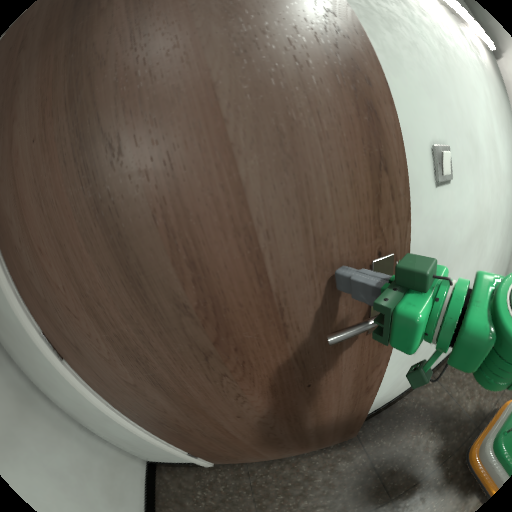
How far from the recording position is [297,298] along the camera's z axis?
26.6cm

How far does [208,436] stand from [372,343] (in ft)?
1.88

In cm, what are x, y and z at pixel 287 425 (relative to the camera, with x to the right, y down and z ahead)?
(9.3, 49.9, 44.7)

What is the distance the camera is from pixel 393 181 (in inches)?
8.44

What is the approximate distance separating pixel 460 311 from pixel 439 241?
42.2 centimetres

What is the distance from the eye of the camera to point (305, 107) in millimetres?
177

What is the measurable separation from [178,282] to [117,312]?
0.13m

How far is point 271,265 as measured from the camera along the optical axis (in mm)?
244

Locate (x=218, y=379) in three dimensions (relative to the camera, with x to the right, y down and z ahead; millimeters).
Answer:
(-69, 228, 324)

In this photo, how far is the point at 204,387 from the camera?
33.3 cm

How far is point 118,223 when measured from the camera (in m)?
0.21

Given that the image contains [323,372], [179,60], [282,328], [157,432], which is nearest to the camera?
[179,60]

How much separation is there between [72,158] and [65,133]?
44 millimetres

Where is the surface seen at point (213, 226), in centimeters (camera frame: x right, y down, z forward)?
(-4.7, -3.3, 22.1)

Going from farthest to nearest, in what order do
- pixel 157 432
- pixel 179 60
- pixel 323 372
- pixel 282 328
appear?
pixel 157 432 > pixel 323 372 > pixel 282 328 > pixel 179 60

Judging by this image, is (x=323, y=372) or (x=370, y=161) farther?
(x=323, y=372)

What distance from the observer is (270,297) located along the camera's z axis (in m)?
0.26

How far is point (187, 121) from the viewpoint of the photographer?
0.17 metres

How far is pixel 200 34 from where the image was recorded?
5.04 inches

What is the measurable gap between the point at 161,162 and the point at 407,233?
341 millimetres

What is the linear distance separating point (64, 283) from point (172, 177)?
264mm

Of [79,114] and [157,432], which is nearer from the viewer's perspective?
[79,114]
